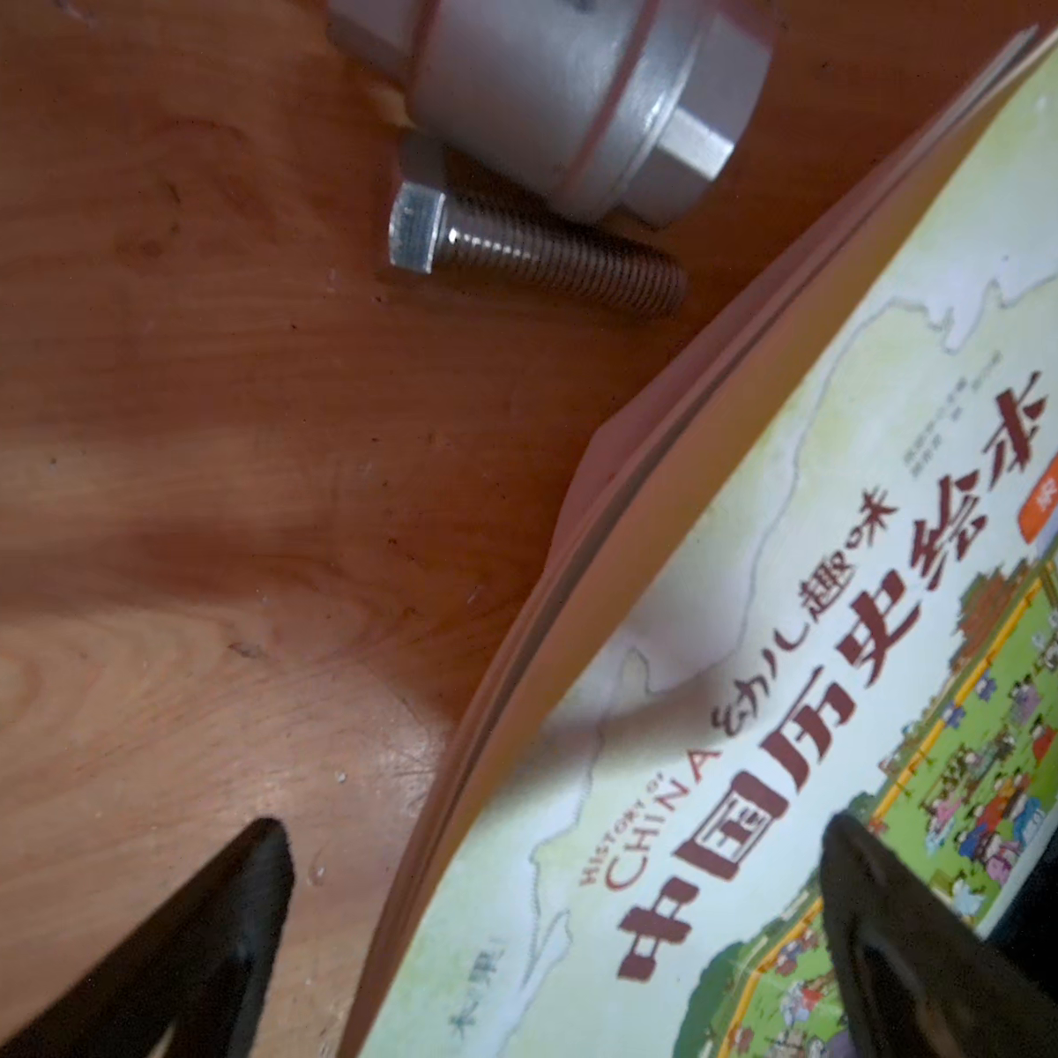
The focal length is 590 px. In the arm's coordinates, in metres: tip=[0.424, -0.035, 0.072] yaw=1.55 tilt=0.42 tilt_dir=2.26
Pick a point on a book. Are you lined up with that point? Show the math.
Book: at (840, 611)
Where the gripper would land: (546, 851)
Gap right in the picture ≈ 0.059 m
Gap up in the picture ≈ 0.029 m
Picture right, in the arm's axes = (cos(yaw), sin(yaw)) = (cos(1.55), sin(1.55)) = (0.021, 1.000)
Picture up, in the arm's axes = (-sin(yaw), cos(yaw)) = (-1.000, 0.021)
Move = gap right * picture right + gap up * picture up = 0.059 * (0.021, 1.000) + 0.029 * (-1.000, 0.021) = (-0.028, 0.060) m
Goal = tip + move = (0.424, -0.035) + (-0.028, 0.060) = (0.396, 0.025) m
Length of the move = sqrt((-0.028)^2 + 0.060^2) = 0.066 m
Lined up (within 0.02 m)? 0.066 >= 0.02, so no
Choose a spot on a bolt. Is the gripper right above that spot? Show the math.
Bolt: at (446, 229)
Where the gripper would land: (546, 851)
Gap right in the picture ≈ -0.007 m
Gap up in the picture ≈ 0.093 m
Picture right, in the arm's axes = (cos(yaw), sin(yaw)) = (cos(1.55), sin(1.55)) = (0.021, 1.000)
Picture up, in the arm's axes = (-sin(yaw), cos(yaw)) = (-1.000, 0.021)
Move = gap right * picture right + gap up * picture up = -0.007 * (0.021, 1.000) + 0.093 * (-1.000, 0.021) = (-0.093, -0.005) m
Goal = tip + move = (0.424, -0.035) + (-0.093, -0.005) = (0.331, -0.040) m
Length of the move = sqrt((-0.093)^2 + (-0.005)^2) = 0.093 m
Lined up (within 0.02 m)? 0.093 >= 0.02, so no
